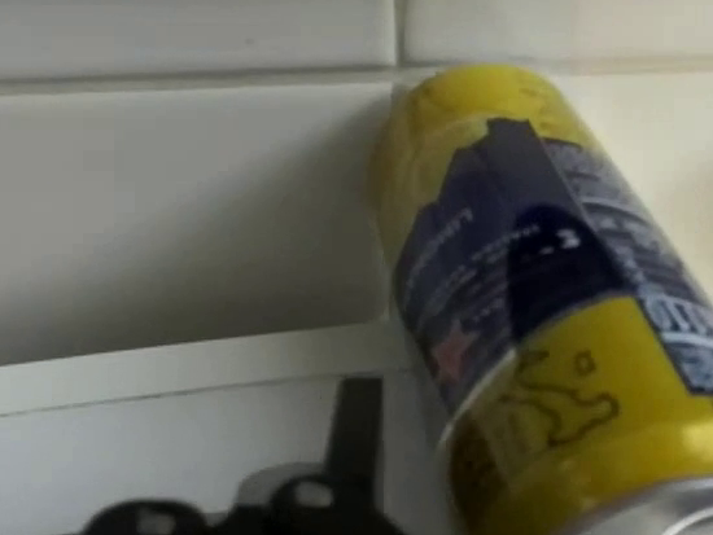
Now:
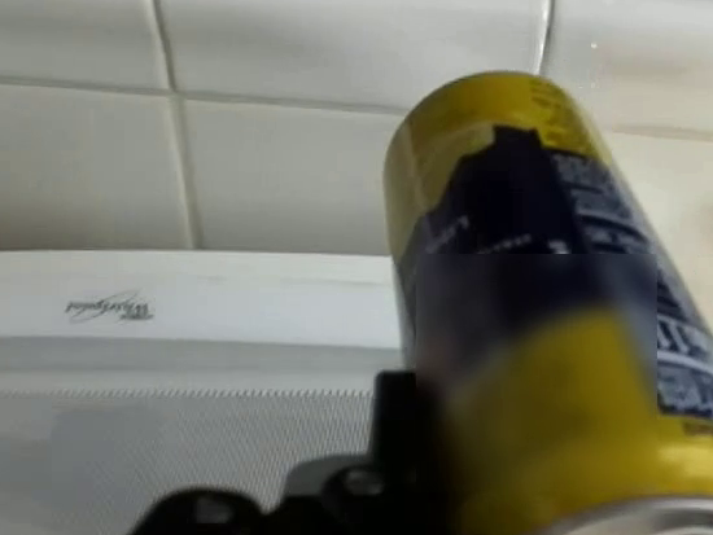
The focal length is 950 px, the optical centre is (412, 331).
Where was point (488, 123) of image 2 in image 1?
moved
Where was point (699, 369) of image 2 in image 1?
moved
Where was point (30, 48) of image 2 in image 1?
out of view
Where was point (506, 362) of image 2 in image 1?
moved
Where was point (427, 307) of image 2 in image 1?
moved
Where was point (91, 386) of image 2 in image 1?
out of view
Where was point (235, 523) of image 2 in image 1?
on the gripper
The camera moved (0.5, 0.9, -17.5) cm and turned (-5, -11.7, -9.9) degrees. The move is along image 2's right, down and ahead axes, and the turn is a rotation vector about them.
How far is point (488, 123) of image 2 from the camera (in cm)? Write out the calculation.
Same point in image 1: it moved, so can't triangulate
Depth by eye: about 20.2 cm
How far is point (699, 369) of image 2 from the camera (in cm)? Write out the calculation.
Same point in image 1: it moved, so can't triangulate
Depth by eye: about 13.9 cm
